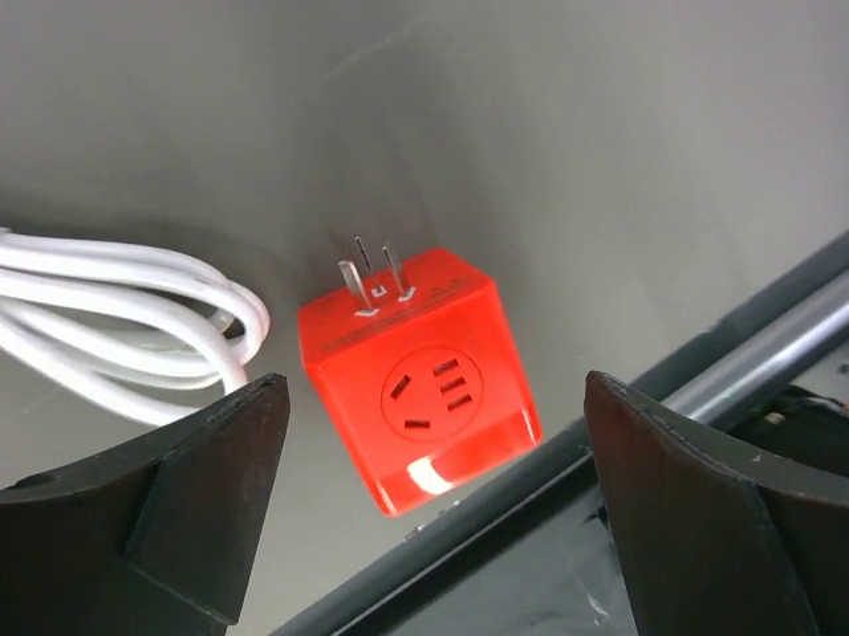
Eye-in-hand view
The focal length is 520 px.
[request] What would you say the width of the plug near (425, 399) is?
[reply] about 5.8 centimeters
[request] Camera-to-plug near (425, 399) range?
[reply] about 15.1 centimeters
